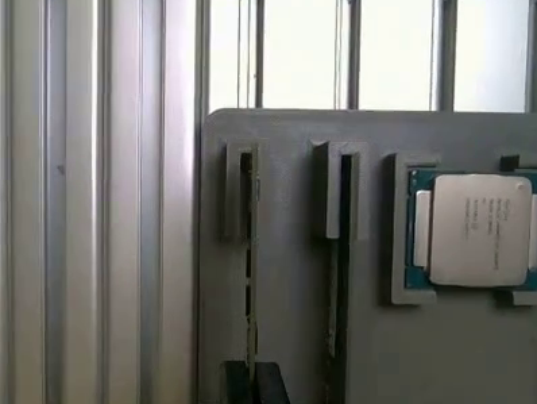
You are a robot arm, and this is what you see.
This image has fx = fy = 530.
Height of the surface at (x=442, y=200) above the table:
0.8 in
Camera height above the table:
8.7 in
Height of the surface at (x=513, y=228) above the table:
0.9 in
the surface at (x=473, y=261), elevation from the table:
0.8 in
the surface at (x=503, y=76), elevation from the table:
0.0 in
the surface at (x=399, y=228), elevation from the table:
0.7 in
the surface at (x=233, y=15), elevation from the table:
0.0 in
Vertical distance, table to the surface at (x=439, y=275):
0.8 in
